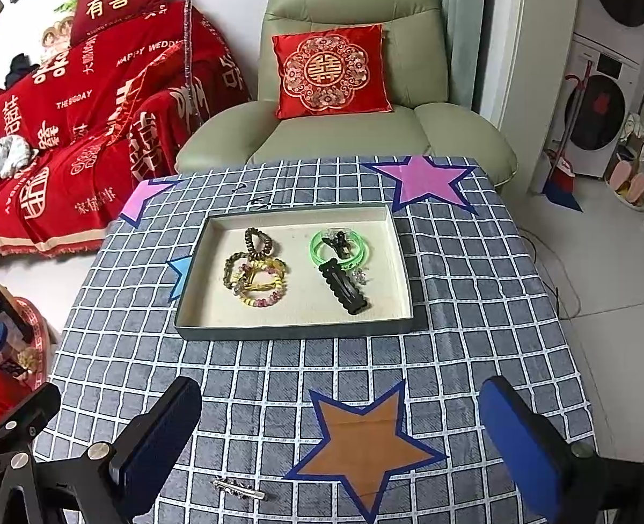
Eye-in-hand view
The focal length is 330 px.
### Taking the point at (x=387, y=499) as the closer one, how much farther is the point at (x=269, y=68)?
921 mm

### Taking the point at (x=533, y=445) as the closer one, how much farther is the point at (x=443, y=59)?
1042 mm

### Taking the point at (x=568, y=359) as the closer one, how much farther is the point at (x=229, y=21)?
1029 mm

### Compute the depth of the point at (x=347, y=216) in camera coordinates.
516 mm

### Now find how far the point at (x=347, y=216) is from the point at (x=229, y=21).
1562 mm

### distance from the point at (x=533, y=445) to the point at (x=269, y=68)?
1424 mm

